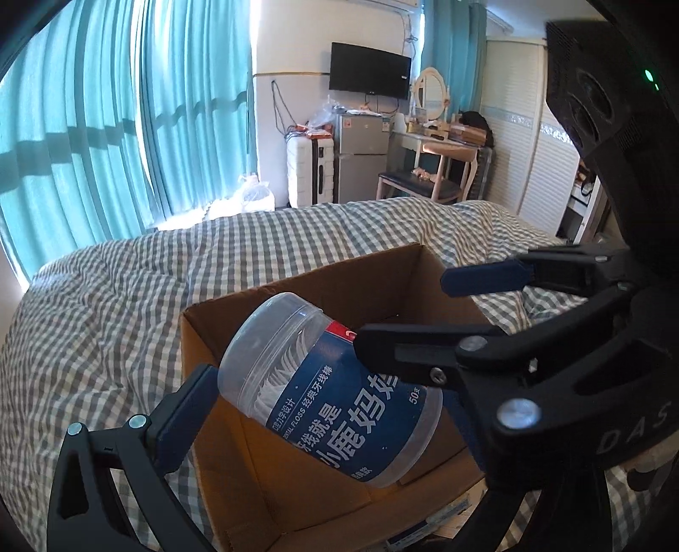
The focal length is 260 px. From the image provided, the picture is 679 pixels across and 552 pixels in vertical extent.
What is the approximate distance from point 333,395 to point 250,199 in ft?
5.21

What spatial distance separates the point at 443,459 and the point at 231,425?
0.646 feet

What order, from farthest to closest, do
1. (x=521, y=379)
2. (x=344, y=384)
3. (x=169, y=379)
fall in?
(x=169, y=379), (x=344, y=384), (x=521, y=379)

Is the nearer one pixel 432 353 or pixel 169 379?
pixel 432 353

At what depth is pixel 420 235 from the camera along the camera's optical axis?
424 millimetres

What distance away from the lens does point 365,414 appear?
0.09 m

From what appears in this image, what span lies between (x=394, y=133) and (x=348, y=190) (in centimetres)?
73.9

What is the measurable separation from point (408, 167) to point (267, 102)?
128.4 centimetres

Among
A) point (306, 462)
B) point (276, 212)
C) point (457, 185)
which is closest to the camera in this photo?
point (306, 462)

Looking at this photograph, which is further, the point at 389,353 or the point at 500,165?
the point at 500,165

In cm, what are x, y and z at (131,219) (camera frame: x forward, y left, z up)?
(125.8, 125.8, 45.5)

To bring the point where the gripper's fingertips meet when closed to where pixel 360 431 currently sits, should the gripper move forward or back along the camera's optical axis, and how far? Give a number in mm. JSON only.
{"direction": "back", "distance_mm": 46}

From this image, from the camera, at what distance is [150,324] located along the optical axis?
0.939ft

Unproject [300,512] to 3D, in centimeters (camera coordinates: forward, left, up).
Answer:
(16.3, 2.5, -18.8)

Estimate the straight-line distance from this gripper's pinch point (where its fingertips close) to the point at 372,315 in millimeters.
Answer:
161

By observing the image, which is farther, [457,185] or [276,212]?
[457,185]

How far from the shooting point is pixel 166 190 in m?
1.76

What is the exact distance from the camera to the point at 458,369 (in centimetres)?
5.6

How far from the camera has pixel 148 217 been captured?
1548 millimetres

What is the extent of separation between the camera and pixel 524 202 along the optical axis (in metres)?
1.90

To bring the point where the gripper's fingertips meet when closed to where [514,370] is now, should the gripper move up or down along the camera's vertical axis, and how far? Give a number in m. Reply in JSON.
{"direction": "up", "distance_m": 0.018}

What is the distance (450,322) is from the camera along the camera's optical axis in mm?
217

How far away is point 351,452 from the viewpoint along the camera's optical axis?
3.34 inches

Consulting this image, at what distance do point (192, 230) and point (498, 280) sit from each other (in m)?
0.50

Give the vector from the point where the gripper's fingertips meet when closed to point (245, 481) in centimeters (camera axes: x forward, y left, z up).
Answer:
(2.5, 6.5, -11.2)

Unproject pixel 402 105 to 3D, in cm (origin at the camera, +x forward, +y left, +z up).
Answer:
(183.7, -65.5, 166.3)

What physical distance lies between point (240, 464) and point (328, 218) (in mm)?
425
